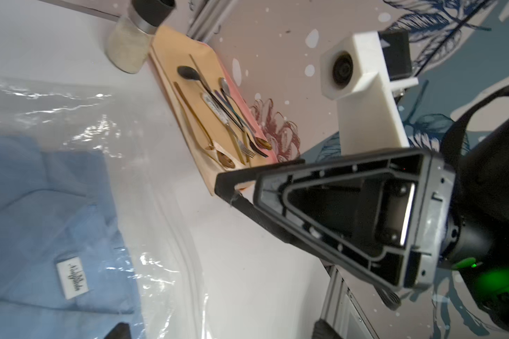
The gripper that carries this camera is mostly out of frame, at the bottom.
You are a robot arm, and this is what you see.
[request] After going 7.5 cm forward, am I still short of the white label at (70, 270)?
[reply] yes
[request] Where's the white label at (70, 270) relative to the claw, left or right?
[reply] My answer: left.
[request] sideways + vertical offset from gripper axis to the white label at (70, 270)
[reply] Shift 14.6 cm left and 7.6 cm down.
